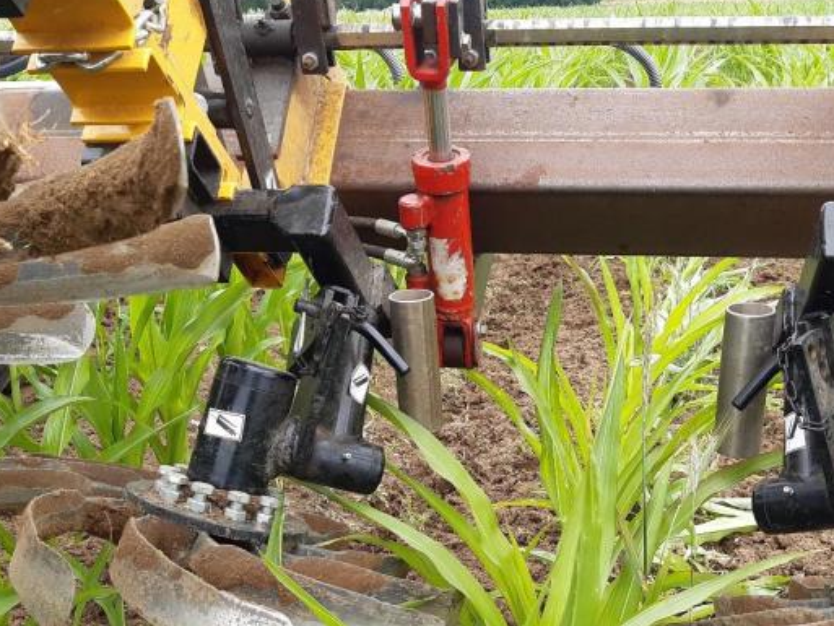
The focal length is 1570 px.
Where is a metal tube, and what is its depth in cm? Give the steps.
Position in the image: (740, 371)
Endpoints: (734, 457), (753, 301)
Span in pixels = sqrt((753 - 734)**2 + (457 - 301)**2) = 157 px
True span ~ 11.9 cm
Distance = focal length * true span / span in pixels = 1570 * 11.9 / 157 = 119.0 cm
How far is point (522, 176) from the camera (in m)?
1.219
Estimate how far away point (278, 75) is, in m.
1.238
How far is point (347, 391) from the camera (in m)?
1.099
